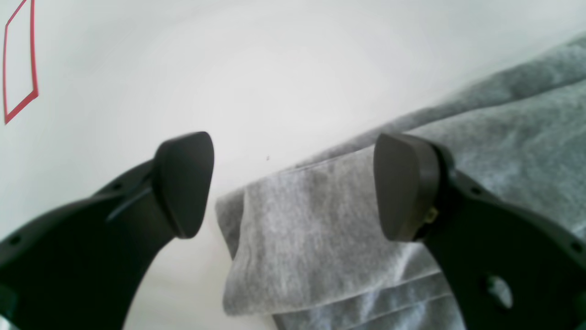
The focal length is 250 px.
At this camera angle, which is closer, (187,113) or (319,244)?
(319,244)

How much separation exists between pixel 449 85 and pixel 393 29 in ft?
0.167

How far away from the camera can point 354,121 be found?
166 mm

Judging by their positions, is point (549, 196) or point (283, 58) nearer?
point (549, 196)

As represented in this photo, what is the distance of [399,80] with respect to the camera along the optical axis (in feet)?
0.520

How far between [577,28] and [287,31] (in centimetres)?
17.1

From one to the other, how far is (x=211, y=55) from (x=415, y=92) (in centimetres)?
15.3

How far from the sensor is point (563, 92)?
136 millimetres

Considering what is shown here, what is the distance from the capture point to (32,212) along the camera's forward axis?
0.252 metres

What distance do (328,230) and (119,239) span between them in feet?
0.347

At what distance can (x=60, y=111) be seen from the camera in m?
0.241

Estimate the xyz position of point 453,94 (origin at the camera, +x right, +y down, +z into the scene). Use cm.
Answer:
(9.4, -4.4, 15.0)

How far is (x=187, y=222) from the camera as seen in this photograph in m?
0.085

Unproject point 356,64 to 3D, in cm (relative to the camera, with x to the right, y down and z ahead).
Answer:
(4.0, -6.9, 16.7)

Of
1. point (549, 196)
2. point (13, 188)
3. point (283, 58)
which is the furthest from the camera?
point (13, 188)

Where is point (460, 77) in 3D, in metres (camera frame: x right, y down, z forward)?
(0.098, -0.054, 0.149)

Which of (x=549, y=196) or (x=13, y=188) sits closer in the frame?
(x=549, y=196)

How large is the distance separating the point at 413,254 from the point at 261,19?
0.613ft

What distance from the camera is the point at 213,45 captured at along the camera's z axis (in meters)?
0.195

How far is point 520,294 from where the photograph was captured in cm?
5.3

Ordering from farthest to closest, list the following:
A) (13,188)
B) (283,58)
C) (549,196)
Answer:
(13,188), (283,58), (549,196)

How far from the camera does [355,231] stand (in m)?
0.141
